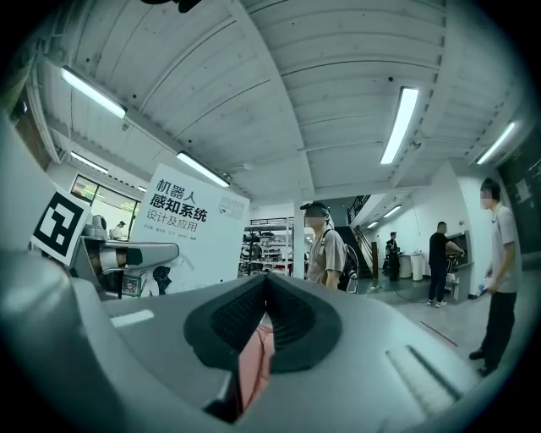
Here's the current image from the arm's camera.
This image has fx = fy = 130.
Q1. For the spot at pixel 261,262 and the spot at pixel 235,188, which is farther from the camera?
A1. The spot at pixel 235,188, I'd say.

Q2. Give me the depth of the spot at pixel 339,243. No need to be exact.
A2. The spot at pixel 339,243 sits about 3 ft away.

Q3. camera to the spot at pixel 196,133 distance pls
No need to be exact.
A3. I'd say 5 ft.

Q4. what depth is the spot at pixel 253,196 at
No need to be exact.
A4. Its depth is about 12 ft.

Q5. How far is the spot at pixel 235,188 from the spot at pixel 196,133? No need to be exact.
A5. Roughly 6 ft.

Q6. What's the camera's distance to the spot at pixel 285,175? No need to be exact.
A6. Roughly 9 ft.

